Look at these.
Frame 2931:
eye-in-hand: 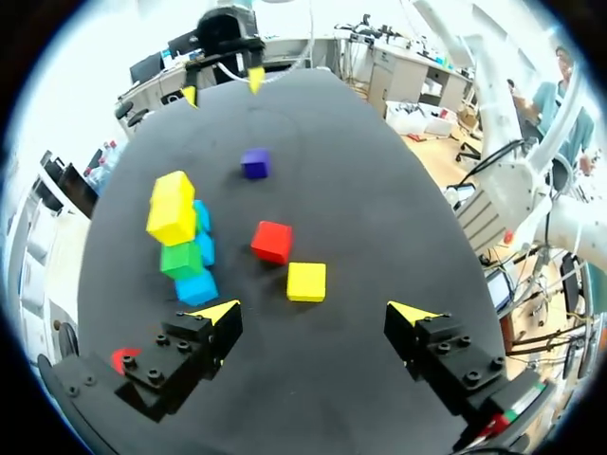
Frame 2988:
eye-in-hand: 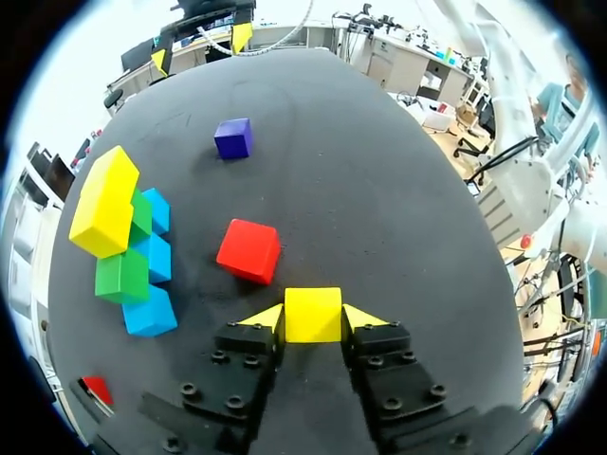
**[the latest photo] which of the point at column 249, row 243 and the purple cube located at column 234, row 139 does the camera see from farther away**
purple cube located at column 234, row 139

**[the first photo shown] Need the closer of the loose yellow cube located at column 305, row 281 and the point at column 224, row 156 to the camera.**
loose yellow cube located at column 305, row 281

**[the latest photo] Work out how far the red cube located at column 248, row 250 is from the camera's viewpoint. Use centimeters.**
11.2

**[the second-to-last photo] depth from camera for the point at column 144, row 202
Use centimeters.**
24.8

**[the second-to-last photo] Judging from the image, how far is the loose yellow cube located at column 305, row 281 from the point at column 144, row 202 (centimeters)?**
30.5

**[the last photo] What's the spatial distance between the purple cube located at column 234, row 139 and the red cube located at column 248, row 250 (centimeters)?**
11.5

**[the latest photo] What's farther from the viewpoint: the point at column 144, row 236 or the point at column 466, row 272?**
point at column 466, row 272

